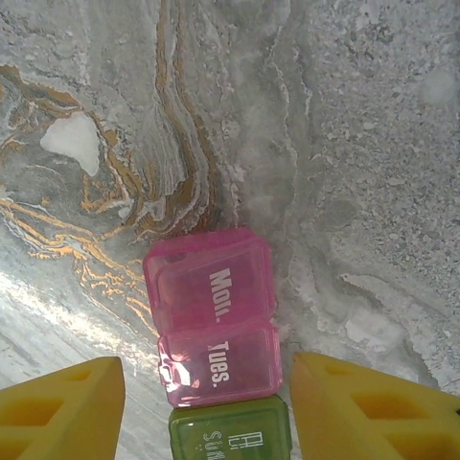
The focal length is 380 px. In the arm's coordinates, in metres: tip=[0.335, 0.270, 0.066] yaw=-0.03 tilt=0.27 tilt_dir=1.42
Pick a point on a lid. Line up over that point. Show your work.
Lid: pixel (247, 430)
Going straight down, the gripper lands at: (204, 327)
Error right in the picture ≈ 0.014 m
Error up in the picture ≈ -0.039 m
Picture right, in the arm's axes = (cos(yaw), sin(yaw)) = (cos(-0.03), sin(-0.03)) = (1.000, -0.030)
Picture up, in the arm's axes = (-sin(yaw), cos(yaw)) = (0.030, 1.000)
Move = error right × picture right + error up × picture up = 0.014 × (1.000, -0.030) + (-0.039) × (0.030, 1.000) = (0.013, -0.039) m
New position = tip + move = (0.335, 0.270) + (0.013, -0.039) = (0.348, 0.231) m
Length of the move = √(0.013² + (-0.039)²) = 0.041 m
Lined up to begin with (within 0.02 m)? 0.041 ≥ 0.02, so no
